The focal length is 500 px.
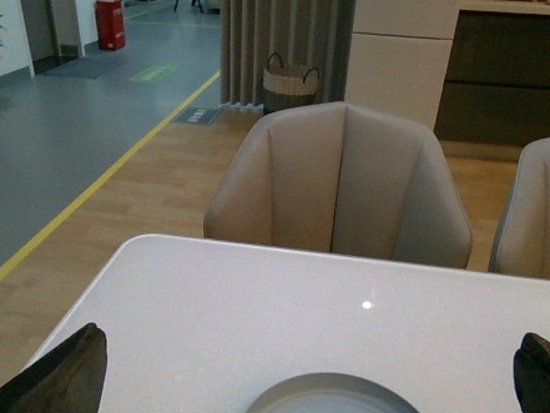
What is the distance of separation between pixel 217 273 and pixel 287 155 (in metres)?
0.270

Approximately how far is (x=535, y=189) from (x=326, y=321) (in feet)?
1.529

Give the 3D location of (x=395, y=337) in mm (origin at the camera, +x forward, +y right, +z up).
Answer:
(629, 154, -167)

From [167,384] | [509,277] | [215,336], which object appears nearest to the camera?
[167,384]

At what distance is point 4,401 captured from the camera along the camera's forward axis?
0.072m

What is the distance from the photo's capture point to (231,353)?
0.592 metres

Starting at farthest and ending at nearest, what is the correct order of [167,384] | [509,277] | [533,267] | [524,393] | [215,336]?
1. [533,267]
2. [509,277]
3. [215,336]
4. [167,384]
5. [524,393]

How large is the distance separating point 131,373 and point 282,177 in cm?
46.9

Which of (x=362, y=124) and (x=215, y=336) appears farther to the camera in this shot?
(x=362, y=124)

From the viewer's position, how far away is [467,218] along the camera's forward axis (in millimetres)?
849

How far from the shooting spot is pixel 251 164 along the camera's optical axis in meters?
0.895

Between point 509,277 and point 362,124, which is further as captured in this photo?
point 362,124

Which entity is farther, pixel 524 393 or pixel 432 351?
pixel 432 351

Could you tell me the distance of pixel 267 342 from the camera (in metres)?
0.613

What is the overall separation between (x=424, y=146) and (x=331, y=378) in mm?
502

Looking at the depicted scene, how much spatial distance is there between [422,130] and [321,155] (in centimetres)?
18.2

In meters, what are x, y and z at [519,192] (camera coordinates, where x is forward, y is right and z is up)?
(0.867, 0.421, 0.023)

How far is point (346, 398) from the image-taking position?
522 mm

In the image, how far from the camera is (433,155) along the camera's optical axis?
2.886 ft

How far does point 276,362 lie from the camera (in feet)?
1.899

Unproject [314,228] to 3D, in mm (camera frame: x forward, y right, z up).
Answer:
(946, 75, -43)

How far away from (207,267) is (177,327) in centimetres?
15.2

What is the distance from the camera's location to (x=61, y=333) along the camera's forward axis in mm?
615
